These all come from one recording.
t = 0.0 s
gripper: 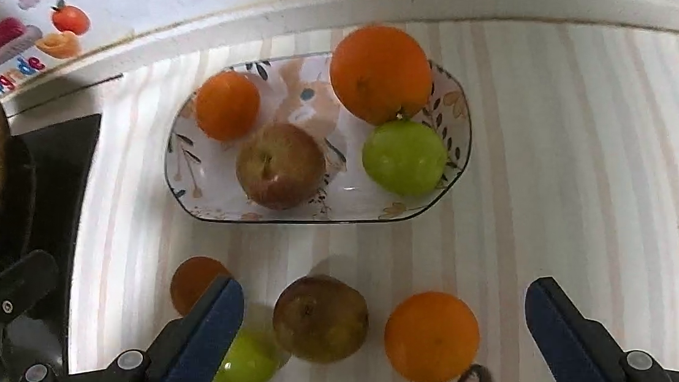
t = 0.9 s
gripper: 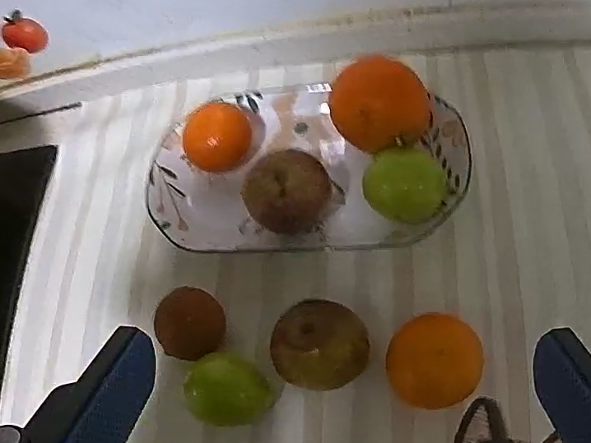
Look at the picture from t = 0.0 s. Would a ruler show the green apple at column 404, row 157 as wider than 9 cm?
Nope
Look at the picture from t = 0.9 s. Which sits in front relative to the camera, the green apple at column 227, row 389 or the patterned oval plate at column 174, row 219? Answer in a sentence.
Of the green apple at column 227, row 389 and the patterned oval plate at column 174, row 219, the shallower in depth is the green apple.
